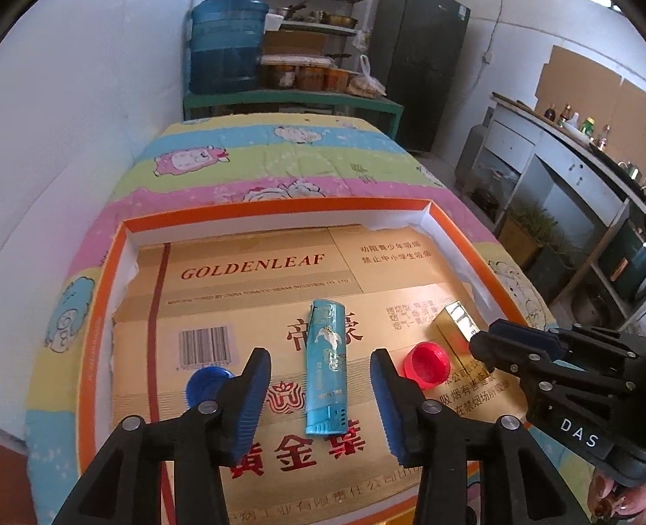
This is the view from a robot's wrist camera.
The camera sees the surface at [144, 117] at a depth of 39 cm.
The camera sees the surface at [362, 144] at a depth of 47 cm.
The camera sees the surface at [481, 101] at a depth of 156 cm.
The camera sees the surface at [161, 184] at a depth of 29 cm.
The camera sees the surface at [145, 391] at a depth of 12 cm.
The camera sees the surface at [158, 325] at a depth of 15 cm.
